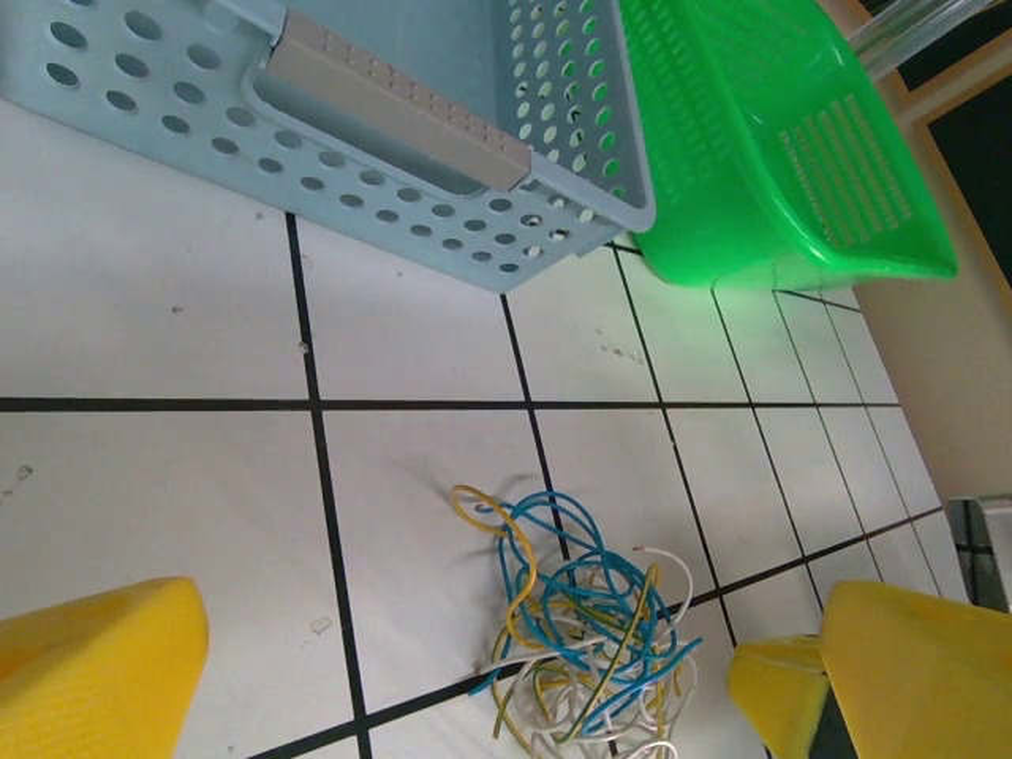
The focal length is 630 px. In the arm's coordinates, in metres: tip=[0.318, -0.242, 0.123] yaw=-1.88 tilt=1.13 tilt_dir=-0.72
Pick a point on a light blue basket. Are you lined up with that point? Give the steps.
Light blue basket: pixel (174, 79)
Where the gripper would land if lowered vertically: (245, 665)
Gap right in the picture ≈ -0.066 m
Gap up in the picture ≈ 0.142 m
Picture right, in the arm's axes = (cos(yaw), sin(yaw)) = (cos(-1.88), sin(-1.88)) = (-0.304, -0.953)
Picture up, in the arm's axes = (-sin(yaw), cos(yaw)) = (0.953, -0.304)
Move = gap right · picture right + gap up · picture up = -0.066 · (-0.304, -0.953) + 0.142 · (0.953, -0.304) = (0.155, 0.020) m
Goal = tip + move = (0.318, -0.242) + (0.155, 0.020) = (0.473, -0.222) m
Distance to move = √(0.155² + 0.020²) = 0.156 m
Lined up (within 0.02 m)? 0.156 ≥ 0.02, so no
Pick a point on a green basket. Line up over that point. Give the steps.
Green basket: pixel (778, 220)
Where the gripper would land if lowered vertically: (245, 665)
Gap right in the picture ≈ 0.175 m
Gap up in the picture ≈ 0.196 m
Picture right, in the arm's axes = (cos(yaw), sin(yaw)) = (cos(-1.88), sin(-1.88)) = (-0.304, -0.953)
Picture up, in the arm's axes = (-sin(yaw), cos(yaw)) = (0.953, -0.304)
Move = gap right · picture right + gap up · picture up = 0.175 · (-0.304, -0.953) + 0.196 · (0.953, -0.304) = (0.134, -0.226) m
Goal = tip + move = (0.318, -0.242) + (0.134, -0.226) = (0.452, -0.468) m
Distance to move = √(0.134² + (-0.226)²) = 0.263 m
Already lined up (within 0.02 m)? 0.263 ≥ 0.02, so no
